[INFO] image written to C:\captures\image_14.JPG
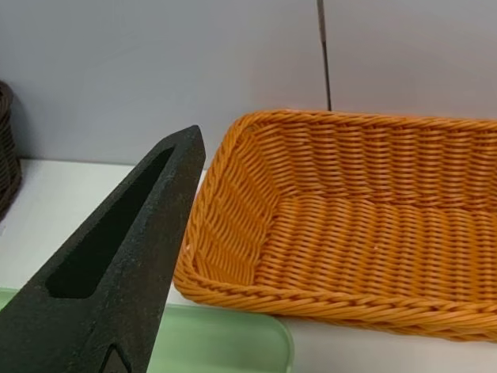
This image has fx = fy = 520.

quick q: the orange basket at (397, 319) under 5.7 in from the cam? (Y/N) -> N
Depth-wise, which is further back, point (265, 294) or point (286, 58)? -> point (286, 58)
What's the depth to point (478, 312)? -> roughly 12.1 in
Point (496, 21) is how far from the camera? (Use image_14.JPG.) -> roughly 14.2 in
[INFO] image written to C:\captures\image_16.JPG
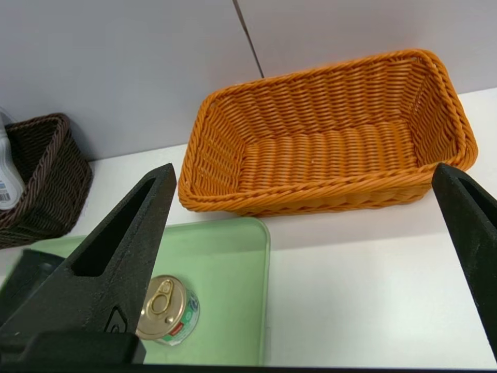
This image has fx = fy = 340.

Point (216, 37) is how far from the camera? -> roughly 16.2 in
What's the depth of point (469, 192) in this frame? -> roughly 3.6 in
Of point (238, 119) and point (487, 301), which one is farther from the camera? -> point (238, 119)
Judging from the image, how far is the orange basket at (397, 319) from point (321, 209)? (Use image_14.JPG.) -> roughly 7.2 in
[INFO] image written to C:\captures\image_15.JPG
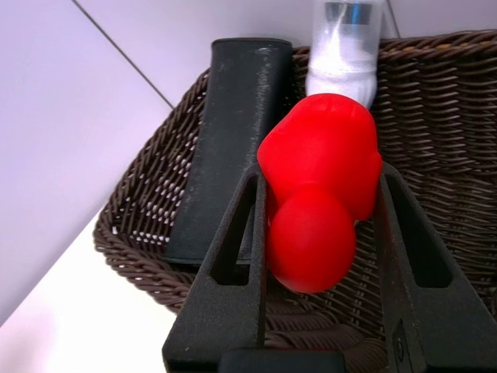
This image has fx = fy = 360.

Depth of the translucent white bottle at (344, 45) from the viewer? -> roughly 7.9 in
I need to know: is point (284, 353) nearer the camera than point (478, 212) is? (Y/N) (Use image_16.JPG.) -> N
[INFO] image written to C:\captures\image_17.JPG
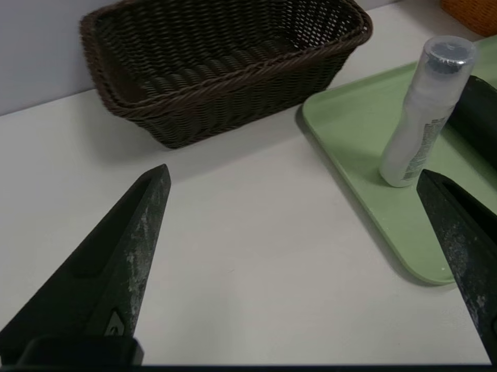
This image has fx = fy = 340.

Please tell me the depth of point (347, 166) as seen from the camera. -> roughly 14.5 in
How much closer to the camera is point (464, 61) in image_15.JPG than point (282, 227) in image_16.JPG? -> 8.7 in
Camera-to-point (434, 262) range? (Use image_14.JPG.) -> roughly 16.7 in
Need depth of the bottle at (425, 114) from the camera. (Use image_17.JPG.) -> roughly 10.3 in
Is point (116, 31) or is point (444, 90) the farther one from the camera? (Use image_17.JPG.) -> point (116, 31)
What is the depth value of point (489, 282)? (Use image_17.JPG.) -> roughly 3.1 in
